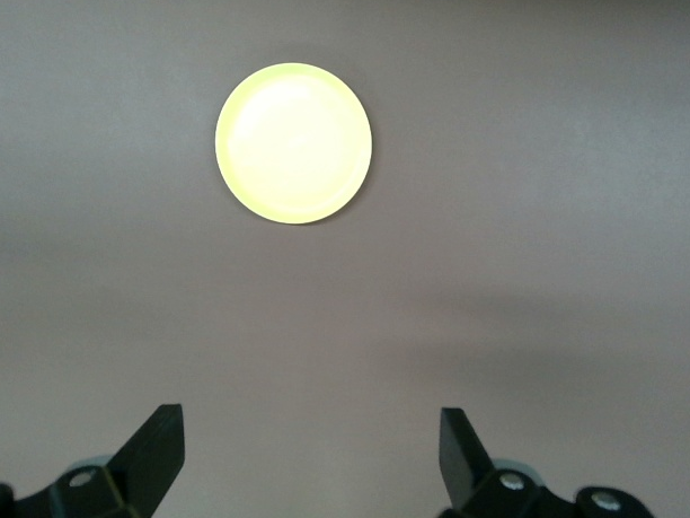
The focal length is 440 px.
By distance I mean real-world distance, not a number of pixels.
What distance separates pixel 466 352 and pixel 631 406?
0.24m

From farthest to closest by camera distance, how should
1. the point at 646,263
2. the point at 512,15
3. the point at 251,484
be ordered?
1. the point at 251,484
2. the point at 646,263
3. the point at 512,15

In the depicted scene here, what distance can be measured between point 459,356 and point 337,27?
0.43 m

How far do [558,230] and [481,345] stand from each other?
0.574 feet

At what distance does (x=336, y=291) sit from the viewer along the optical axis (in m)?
0.56

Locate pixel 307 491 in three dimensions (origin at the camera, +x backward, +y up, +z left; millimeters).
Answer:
(-605, -323, 53)

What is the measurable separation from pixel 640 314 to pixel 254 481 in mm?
563

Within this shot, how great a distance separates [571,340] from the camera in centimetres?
56.5

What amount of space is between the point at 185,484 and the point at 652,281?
68.1 centimetres

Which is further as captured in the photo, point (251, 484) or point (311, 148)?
point (251, 484)

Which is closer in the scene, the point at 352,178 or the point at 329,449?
the point at 352,178

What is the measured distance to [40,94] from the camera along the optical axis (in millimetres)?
528

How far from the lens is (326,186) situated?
536 mm

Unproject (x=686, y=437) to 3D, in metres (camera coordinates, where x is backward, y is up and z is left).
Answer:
(-0.583, -0.240, -0.459)

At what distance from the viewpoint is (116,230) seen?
21.79 inches

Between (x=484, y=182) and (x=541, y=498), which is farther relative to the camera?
(x=484, y=182)

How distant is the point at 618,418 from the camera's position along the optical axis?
0.58m

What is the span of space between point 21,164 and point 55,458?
402mm

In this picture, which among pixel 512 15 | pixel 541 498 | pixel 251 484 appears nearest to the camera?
pixel 541 498

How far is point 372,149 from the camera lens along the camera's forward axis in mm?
534

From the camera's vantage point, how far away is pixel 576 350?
0.57 metres

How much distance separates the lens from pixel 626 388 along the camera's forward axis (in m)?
0.57

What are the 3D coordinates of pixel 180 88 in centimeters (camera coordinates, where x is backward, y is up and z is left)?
(-52.5, 20.6, 19.9)
